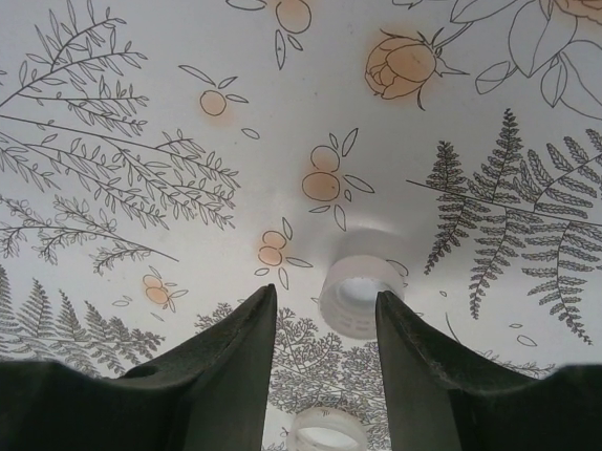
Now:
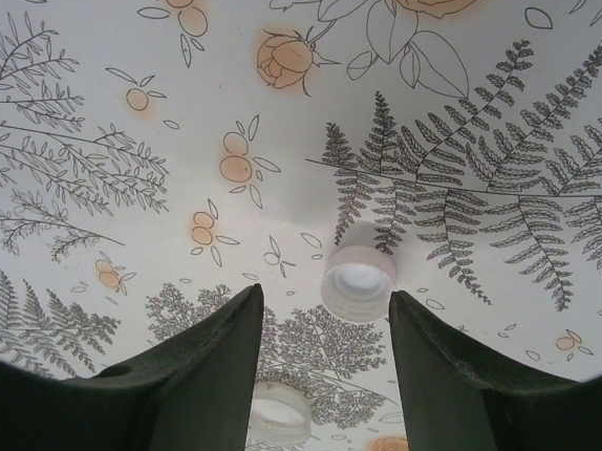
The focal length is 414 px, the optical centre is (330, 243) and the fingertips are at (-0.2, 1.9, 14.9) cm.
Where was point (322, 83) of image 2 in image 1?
[442, 96]
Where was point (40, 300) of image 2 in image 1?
[76, 312]
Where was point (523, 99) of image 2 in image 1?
out of view
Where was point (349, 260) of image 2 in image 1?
[437, 291]
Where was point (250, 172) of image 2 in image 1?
[337, 191]
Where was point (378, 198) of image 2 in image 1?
[484, 227]
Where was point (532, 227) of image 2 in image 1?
out of view
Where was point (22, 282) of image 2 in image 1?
[58, 293]
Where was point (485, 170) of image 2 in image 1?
out of view
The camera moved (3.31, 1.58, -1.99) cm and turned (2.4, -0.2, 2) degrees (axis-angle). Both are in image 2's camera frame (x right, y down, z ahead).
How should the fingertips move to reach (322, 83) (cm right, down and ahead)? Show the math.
In image 1: (442, 96)
Lens distortion: small
Corrected for the turn = (442, 96) rotated by (-2.4, 0.2, -2) degrees = (437, 111)
Parallax in x = 437 − 322 = 115 px
Pixels from centre = 437 − 330 = 107 px
Depth = (focal length × move right − pixels from centre × move ahead) / parallax = (414 × 3.31 − 107 × (-1.99)) / 115 = (1370.34 − (-212.93)) / 115 = 1583.27 / 115 = 13.8 cm
Right of the camera = (x − centre x) × depth / focal length = (322 − 330) × 13.8 / 414 = -0.3 cm
Down from the camera = (y − centre y) × depth / focal length = (83 − 243) × 13.8 / 414 = -5.3 cm
From the fingertips = (right, down, depth) − fingertips = (-0.3, -5.3, 13.8) − (-0.2, 1.9, 14.9) = (-0.1, -7.2, -1.1) cm
Would the fingertips close on that exact spot? no
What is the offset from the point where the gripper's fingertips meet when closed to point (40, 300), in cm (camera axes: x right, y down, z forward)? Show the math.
In image 1: (76, 312)
Lens distortion: small
Corrected for the turn = (76, 312) rotated by (-2.4, 0.2, -2) degrees = (79, 339)
Parallax in x = 79 − 40 = 39 px
Pixels from centre = 79 − 330 = -251 px
Depth = (focal length × move right − pixels from centre × move ahead) / parallax = (414 × 3.31 − (-251) × (-1.99)) / 39 = (1370.34 − 499.49) / 39 = 870.85 / 39 = 22.3 cm
Right of the camera ≈ -15.8 cm
Down from the camera ≈ 3.1 cm
From the fingertips = (right, down, depth) − fingertips = (-15.8, 3.1, 22.3) − (-0.2, 1.9, 14.9) = (-15.6, 1.2, 7.4) cm
Would the fingertips close on that exact spot? no
